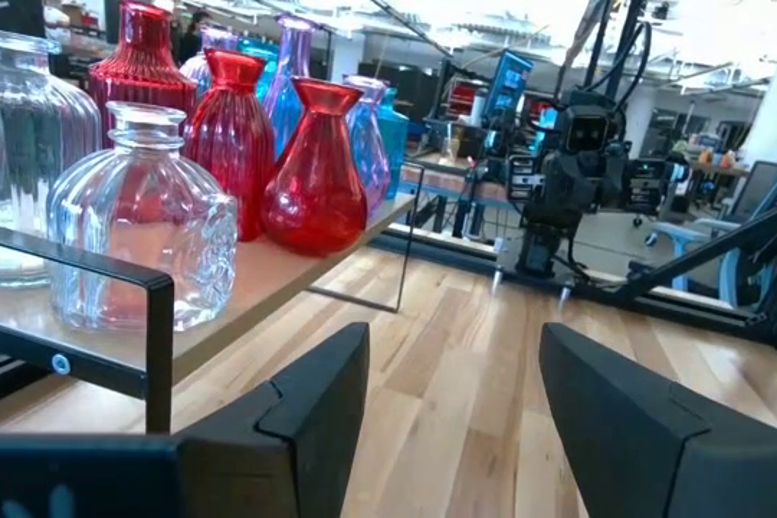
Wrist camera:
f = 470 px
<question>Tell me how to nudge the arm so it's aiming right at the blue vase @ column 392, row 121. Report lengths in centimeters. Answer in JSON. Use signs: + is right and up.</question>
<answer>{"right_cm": -3.8, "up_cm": 3.0}</answer>
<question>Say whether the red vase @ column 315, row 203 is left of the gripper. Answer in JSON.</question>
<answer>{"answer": true}</answer>
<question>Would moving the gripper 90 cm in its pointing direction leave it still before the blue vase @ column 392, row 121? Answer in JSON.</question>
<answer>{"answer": false}</answer>
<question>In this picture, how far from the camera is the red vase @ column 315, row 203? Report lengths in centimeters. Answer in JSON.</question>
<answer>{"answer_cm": 27.7}</answer>
